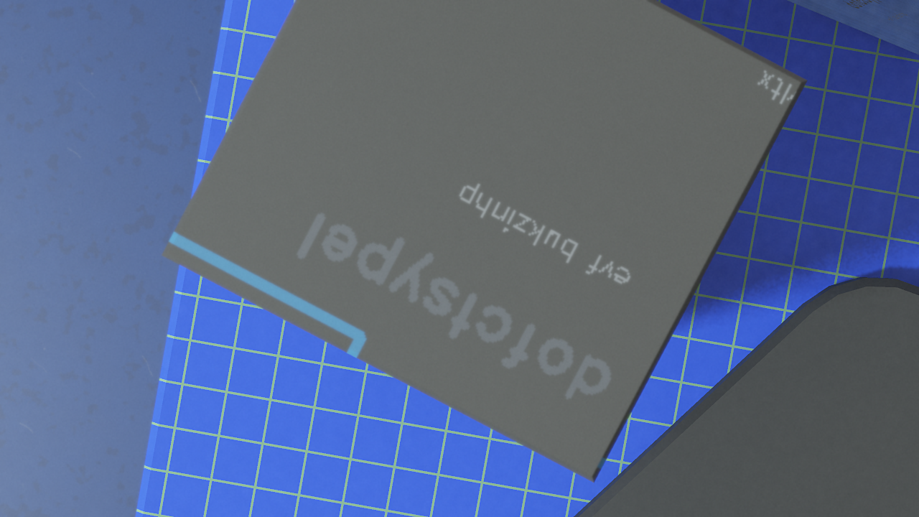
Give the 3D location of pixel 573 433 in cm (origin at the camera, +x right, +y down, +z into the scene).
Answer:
(1.7, 2.5, 30.6)

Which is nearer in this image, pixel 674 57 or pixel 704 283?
pixel 674 57

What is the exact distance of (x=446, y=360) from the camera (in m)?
0.306

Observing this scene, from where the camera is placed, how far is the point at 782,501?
1.701 feet

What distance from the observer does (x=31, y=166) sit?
4.756 ft

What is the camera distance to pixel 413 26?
0.305 m

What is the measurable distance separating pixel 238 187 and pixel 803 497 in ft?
0.828

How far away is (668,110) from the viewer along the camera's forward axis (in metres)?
0.305

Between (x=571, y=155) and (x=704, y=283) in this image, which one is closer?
(x=571, y=155)

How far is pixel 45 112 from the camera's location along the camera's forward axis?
1449 mm

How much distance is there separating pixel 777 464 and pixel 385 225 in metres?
0.237

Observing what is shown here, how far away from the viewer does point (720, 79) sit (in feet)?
1.001

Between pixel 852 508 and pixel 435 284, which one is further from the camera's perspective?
pixel 852 508

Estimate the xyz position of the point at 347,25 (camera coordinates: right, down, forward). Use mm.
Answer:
(-16, -34, 305)

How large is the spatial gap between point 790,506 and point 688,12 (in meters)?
0.125

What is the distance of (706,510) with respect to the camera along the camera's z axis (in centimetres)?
51.8

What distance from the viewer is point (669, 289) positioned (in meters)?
0.306

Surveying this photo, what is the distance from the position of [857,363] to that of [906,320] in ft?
0.052

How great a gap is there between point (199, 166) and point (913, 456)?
19.1 centimetres

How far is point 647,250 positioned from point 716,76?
27 mm

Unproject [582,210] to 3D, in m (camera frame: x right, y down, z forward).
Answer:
(0.018, -0.007, 0.306)
